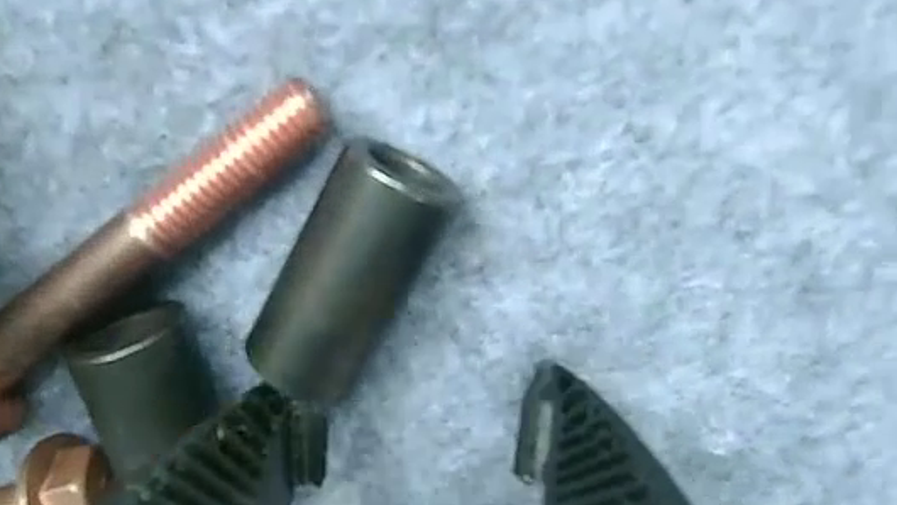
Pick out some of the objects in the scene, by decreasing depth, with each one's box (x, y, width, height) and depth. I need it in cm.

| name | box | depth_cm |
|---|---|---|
| black metal cylinder | [64, 302, 153, 179] | 10.3 |
| black metal cylinder | [245, 139, 215, 266] | 9.5 |

